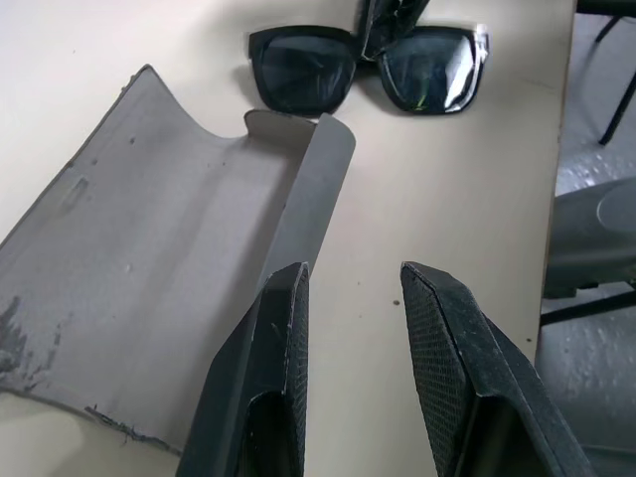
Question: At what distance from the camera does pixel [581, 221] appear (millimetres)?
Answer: 361 mm

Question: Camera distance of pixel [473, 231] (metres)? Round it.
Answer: 0.18 m

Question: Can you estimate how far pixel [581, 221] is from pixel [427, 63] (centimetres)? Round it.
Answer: 25 cm

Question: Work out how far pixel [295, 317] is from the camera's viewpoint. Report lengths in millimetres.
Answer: 75 mm

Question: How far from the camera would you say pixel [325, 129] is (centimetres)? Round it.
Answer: 17 cm

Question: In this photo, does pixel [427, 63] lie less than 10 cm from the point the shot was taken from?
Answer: no

